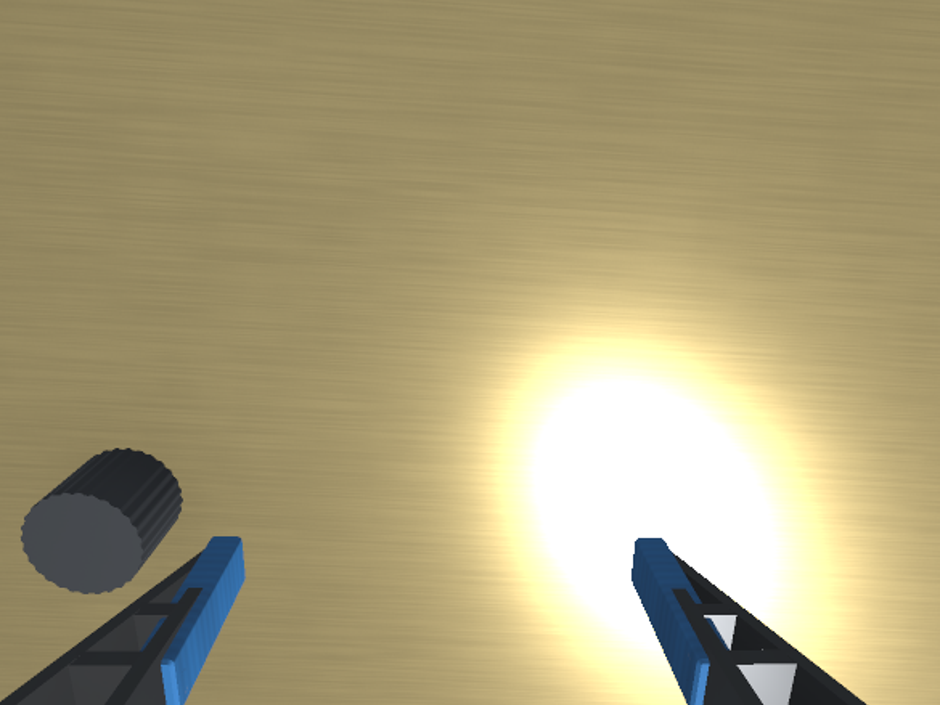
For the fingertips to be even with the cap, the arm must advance 7.7 cm.
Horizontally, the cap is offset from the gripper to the left.
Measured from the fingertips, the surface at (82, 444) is 18.0 cm away.
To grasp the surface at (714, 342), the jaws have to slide right.
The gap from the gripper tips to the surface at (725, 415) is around 15.4 cm.
